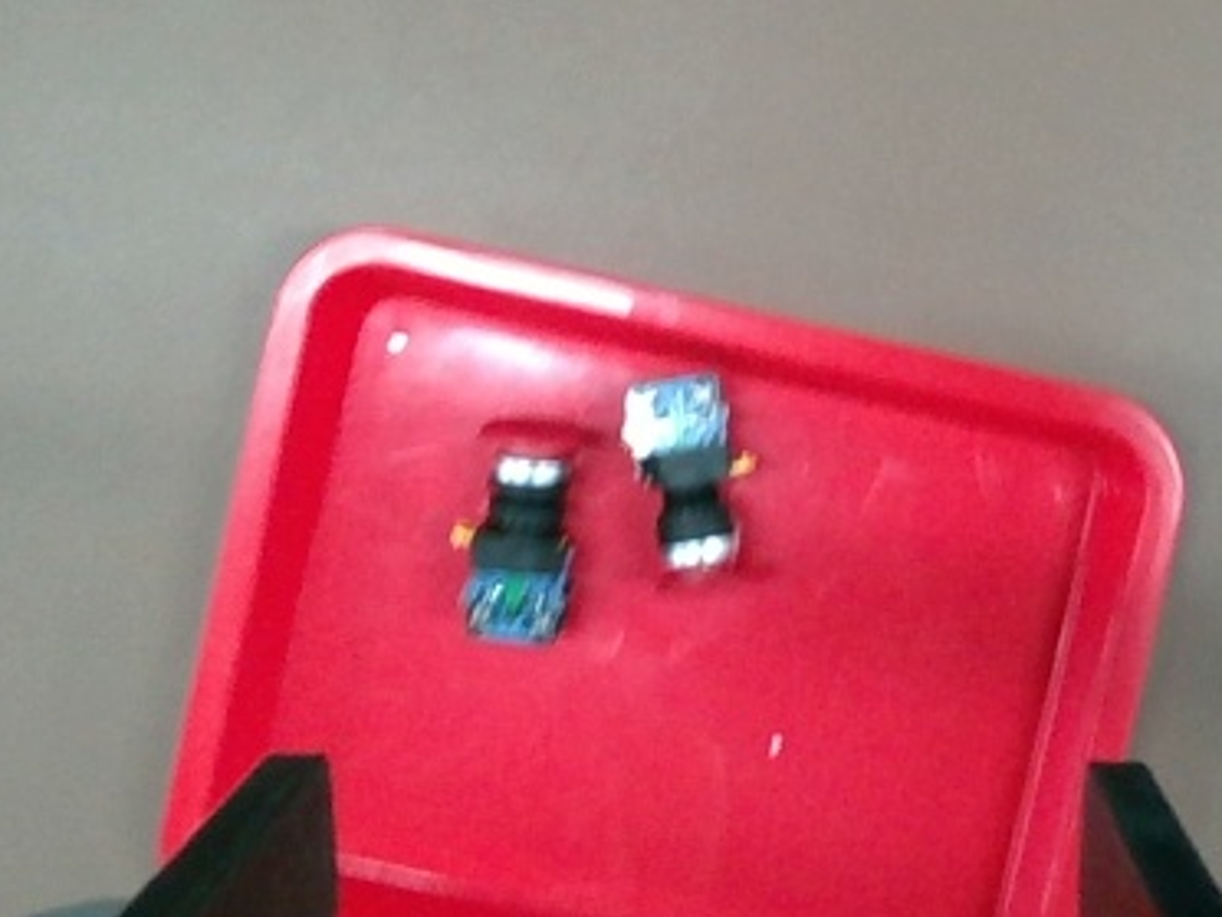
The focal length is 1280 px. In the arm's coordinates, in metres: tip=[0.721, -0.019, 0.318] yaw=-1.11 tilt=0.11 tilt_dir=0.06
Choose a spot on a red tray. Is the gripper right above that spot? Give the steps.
Red tray: at (760, 816)
Going straight down, the gripper lands at: (727, 544)
Error right in the image ≈ 0.010 m
Error up in the image ≈ -0.109 m
Image right, in the arm's axes = (cos(yaw), sin(yaw)) = (cos(-1.11), sin(-1.11)) = (0.445, -0.896)
Image up, in the arm's axes = (-sin(yaw), cos(yaw)) = (0.896, 0.445)
Move = error right × image right + error up × image up = 0.010 × (0.445, -0.896) + (-0.109) × (0.896, 0.445) = (-0.093, -0.057) m
Goal = tip + move = (0.721, -0.019) + (-0.093, -0.057) = (0.628, -0.076) m
Distance to move = √((-0.093)² + (-0.057)²) = 0.109 m
Lined up (within 0.02 m)? 0.109 ≥ 0.02, so no
